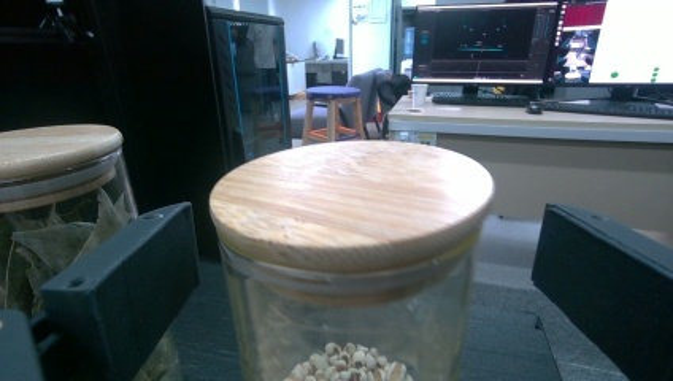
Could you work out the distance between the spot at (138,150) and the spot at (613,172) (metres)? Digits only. 1.76
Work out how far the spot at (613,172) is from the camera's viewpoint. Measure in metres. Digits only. 1.24
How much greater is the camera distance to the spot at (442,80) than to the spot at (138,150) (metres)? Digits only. 0.34
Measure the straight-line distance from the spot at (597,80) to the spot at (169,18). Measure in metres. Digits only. 1.70
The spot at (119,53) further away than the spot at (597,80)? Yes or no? No.
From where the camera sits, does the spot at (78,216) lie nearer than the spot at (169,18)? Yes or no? Yes.
